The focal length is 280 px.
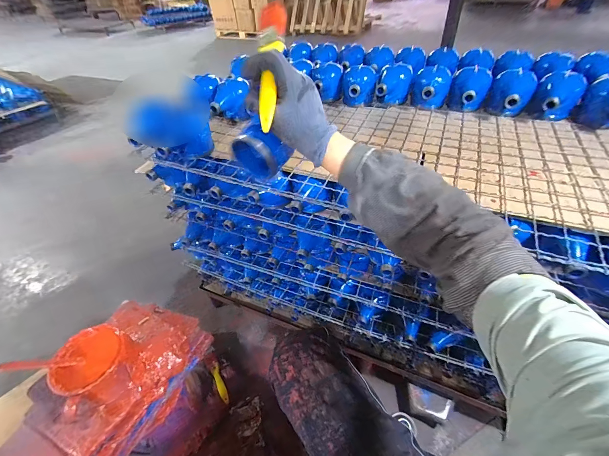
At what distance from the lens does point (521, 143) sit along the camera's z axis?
542 millimetres

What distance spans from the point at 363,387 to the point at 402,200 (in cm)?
37.0

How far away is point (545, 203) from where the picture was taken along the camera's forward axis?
431 millimetres

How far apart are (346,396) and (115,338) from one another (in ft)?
1.728

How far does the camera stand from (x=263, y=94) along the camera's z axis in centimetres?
34.0

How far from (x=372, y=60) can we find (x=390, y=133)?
0.305m

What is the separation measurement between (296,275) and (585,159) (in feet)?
2.033

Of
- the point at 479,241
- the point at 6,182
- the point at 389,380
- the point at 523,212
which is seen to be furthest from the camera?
the point at 6,182

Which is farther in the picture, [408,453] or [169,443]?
[169,443]

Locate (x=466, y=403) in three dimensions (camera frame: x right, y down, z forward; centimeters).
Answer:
(44.2, 48.0, 75.8)

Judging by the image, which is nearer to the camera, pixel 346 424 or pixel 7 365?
pixel 346 424

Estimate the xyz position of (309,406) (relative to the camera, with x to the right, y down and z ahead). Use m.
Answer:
(0.008, 0.307, 0.478)

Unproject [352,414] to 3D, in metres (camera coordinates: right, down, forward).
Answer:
(0.081, 0.313, 0.467)

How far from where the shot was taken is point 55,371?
56.9 cm

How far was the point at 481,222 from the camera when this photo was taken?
313 mm

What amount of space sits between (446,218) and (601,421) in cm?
20.0

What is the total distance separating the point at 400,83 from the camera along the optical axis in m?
0.676

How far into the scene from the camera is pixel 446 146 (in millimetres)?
554

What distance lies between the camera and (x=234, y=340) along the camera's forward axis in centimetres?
101.0

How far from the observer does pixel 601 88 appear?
497 millimetres

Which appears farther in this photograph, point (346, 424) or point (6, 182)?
point (6, 182)

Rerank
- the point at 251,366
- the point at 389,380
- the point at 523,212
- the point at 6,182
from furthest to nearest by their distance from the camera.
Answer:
the point at 6,182 > the point at 251,366 > the point at 389,380 > the point at 523,212

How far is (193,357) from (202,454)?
26.3 centimetres
